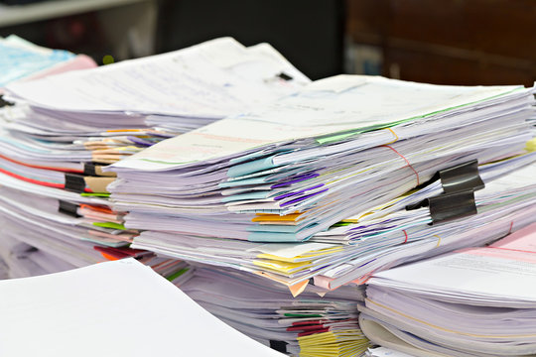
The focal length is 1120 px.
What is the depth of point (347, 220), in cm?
87.3
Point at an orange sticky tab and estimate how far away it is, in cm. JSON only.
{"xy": [276, 217], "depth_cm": 85.1}
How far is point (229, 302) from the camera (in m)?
0.95
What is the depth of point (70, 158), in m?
1.06
